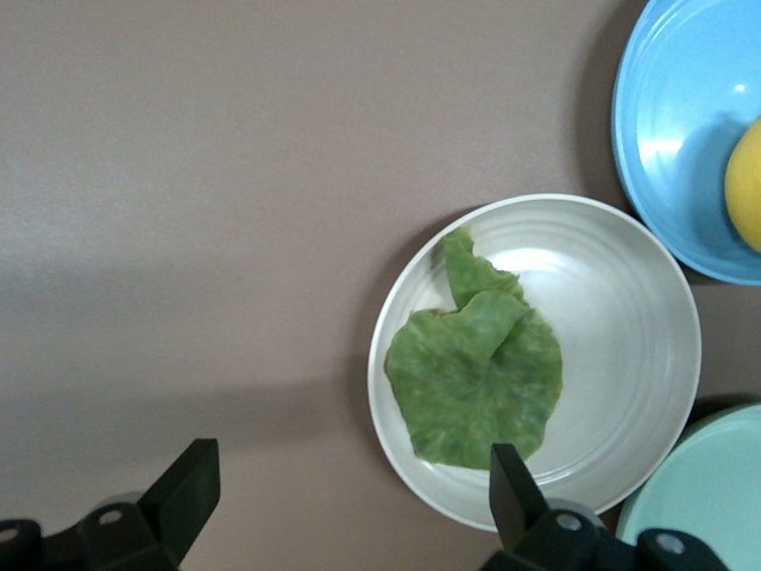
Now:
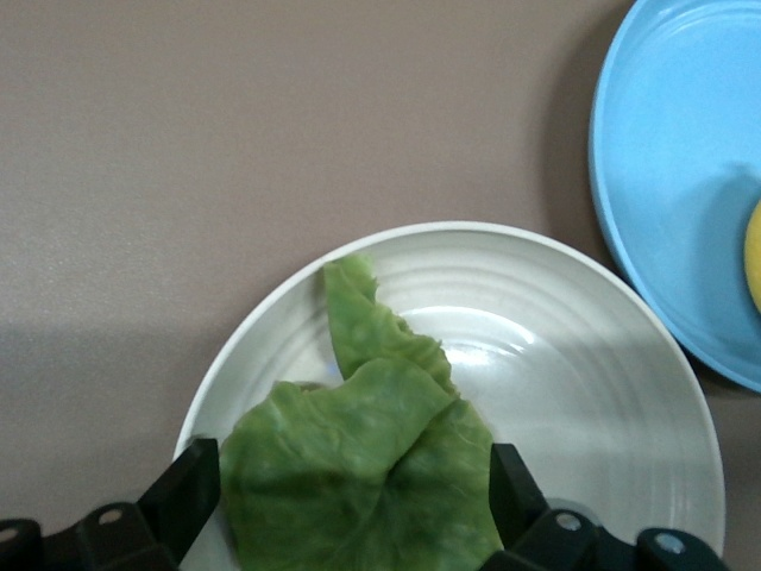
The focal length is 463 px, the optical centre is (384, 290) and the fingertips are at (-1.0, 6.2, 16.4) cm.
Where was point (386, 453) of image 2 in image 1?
[490, 346]
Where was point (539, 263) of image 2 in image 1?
[579, 213]
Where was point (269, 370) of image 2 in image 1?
[407, 304]
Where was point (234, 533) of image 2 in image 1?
[400, 402]
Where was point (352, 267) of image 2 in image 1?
[460, 236]
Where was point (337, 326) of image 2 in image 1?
[453, 273]
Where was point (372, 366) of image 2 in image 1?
[478, 296]
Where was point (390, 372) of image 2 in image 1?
[489, 298]
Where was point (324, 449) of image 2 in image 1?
[450, 348]
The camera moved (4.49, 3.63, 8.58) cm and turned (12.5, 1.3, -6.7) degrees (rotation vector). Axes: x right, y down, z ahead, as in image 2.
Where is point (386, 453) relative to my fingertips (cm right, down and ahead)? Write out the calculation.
Same point in image 1: (490, 346)
Lens distortion: small
Without the rotation = (490, 346) rotated by (-12.5, -1.3, 6.7) degrees = (471, 465)
Parallax in x = 471 − 386 = 85 px
Pixels from centre = 471 − 384 = 87 px
Depth = (focal length × move right − pixels from centre × move ahead) / parallax = (463 × 4.49 − 87 × 8.58) / 85 = (2078.87 − 746.46) / 85 = 1332.41 / 85 = 15.7 cm
Right of the camera = (x − centre x) × depth / focal length = (386 − 384) × 15.7 / 463 = 0.1 cm
Down from the camera = (y − centre y) × depth / focal length = (453 − 290) × 15.7 / 463 = 5.5 cm
Offset = (right, down, depth) − fingertips = (0.1, 5.5, 15.7) − (-1.0, 6.2, 16.4) = (1.1, -0.7, -0.7) cm
Would the fingertips close on that exact spot? yes
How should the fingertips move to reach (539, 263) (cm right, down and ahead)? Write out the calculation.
Same point in image 1: (579, 213)
Lens distortion: small
Without the rotation = (579, 213) rotated by (-12.5, -1.3, 6.7) degrees = (567, 337)
Parallax in y = 337 − 263 = 74 px
Pixels from centre = 337 − 290 = 47 px
Depth = (focal length × move down − pixels from centre × move ahead) / parallax = (463 × 3.63 − 47 × 8.58) / 74 = (1680.69 − 403.26) / 74 = 1277.43 / 74 = 17.3 cm
Right of the camera = (x − centre x) × depth / focal length = (539 − 384) × 17.3 / 463 = 5.8 cm
Down from the camera = (y − centre y) × depth / focal length = (263 − 290) × 17.3 / 463 = -1.0 cm
Offset = (right, down, depth) − fingertips = (5.8, -1.0, 17.3) − (-1.0, 6.2, 16.4) = (6.8, -7.2, 0.9) cm
Would the fingertips close on that exact spot? no
